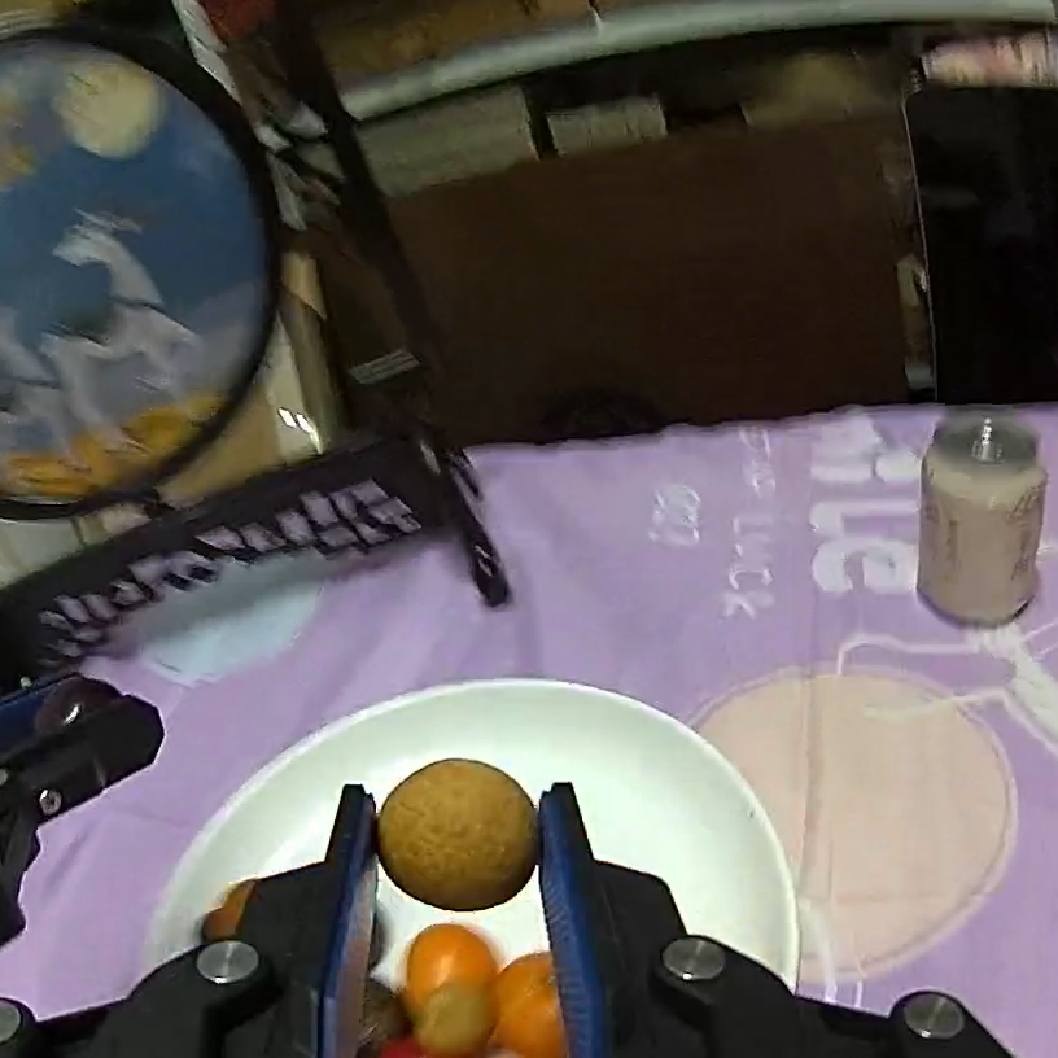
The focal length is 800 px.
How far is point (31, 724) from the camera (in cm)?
18.4
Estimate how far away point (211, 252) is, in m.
0.40
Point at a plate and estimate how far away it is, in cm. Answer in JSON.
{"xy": [681, 760], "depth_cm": 30.8}
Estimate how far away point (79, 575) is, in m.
0.51
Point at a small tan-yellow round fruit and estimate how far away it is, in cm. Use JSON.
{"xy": [457, 831], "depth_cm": 11.3}
